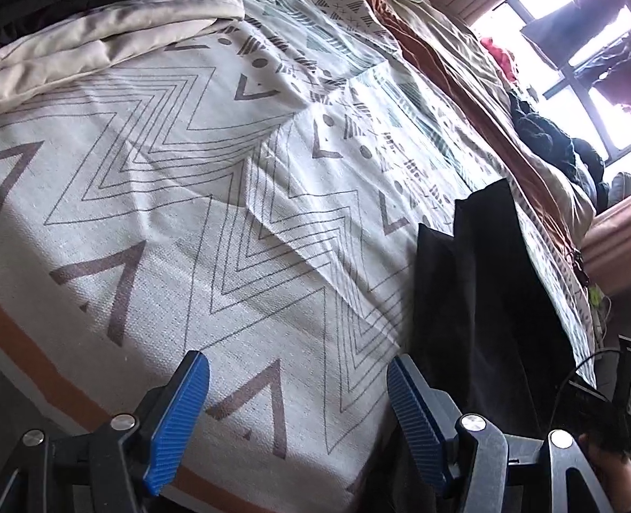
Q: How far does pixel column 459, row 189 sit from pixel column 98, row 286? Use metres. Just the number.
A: 0.447
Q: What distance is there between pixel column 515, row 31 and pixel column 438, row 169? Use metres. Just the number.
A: 1.980
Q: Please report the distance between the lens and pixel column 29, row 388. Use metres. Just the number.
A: 0.087
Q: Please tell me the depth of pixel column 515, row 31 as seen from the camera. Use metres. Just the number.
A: 1.415
